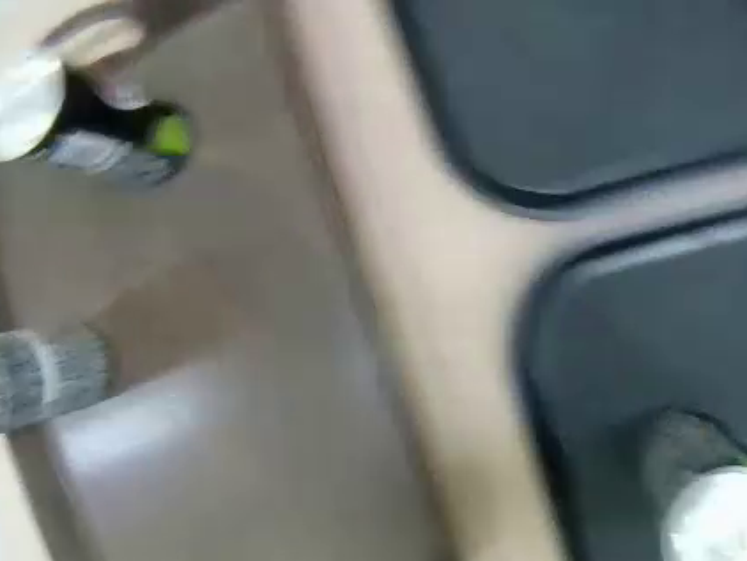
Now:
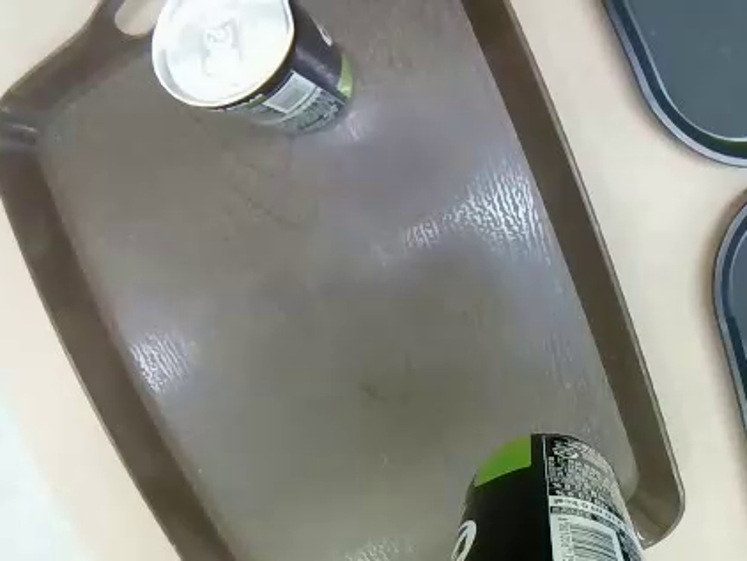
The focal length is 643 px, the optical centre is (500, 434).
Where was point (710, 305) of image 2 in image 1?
[514, 372]
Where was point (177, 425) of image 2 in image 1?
[49, 431]
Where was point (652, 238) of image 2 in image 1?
[450, 296]
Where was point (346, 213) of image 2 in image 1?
[177, 258]
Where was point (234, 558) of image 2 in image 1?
[83, 559]
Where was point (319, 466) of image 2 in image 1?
[146, 487]
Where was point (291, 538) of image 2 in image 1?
[124, 551]
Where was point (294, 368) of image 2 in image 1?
[131, 394]
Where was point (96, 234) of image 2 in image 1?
[10, 258]
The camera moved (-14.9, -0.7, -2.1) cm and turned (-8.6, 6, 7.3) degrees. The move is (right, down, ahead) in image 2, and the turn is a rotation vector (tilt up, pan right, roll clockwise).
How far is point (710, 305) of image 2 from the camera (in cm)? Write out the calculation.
Match in image 1: (514, 372)
Lens distortion: too large to triangulate
Estimated depth ~ 33.8 cm
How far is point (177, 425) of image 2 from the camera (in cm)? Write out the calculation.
Match in image 1: (49, 431)
Lens distortion: too large to triangulate
Estimated depth ~ 34.1 cm
